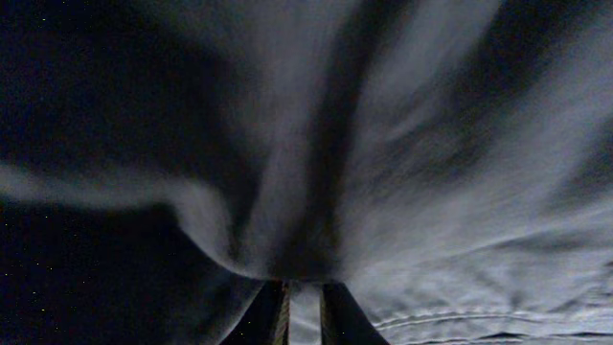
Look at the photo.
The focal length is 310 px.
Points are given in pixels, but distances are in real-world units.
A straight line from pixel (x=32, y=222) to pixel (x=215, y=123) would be 6.4 cm long.
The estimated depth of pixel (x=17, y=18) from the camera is 6.1 cm.
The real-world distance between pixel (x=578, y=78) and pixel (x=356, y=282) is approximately 8.5 cm.
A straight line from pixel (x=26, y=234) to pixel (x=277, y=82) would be 8.8 cm long.
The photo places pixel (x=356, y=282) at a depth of 10.9 cm.
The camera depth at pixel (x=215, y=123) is 7.9 cm.
